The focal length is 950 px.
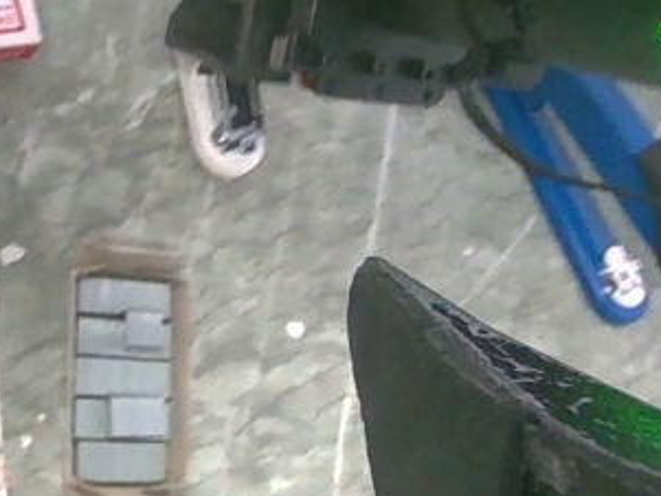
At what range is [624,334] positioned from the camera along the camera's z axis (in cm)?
47.1

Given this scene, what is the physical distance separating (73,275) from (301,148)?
0.114 meters

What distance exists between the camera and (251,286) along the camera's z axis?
0.356 meters

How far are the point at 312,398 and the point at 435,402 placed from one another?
0.828ft

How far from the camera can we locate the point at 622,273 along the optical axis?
0.468 m

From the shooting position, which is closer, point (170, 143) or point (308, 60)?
point (308, 60)

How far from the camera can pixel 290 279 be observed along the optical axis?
1.206 feet

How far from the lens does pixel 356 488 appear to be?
365 millimetres

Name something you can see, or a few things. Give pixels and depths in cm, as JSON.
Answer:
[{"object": "bright blue stapler", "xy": [589, 192], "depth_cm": 45.7}, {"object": "staples", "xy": [124, 378], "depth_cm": 31.0}]

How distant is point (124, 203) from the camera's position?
33.2cm

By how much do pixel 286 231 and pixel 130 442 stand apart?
0.349 feet

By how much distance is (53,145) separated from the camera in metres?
0.321

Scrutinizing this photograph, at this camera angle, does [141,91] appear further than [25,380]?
Yes

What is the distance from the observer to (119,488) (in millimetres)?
306

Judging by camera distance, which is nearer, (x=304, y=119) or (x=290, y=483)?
(x=290, y=483)

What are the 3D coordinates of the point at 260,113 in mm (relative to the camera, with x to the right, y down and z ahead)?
(-27, -51, 361)

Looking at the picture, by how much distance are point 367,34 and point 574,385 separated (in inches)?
7.53

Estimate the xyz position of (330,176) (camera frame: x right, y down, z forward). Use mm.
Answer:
(-1, -29, 391)
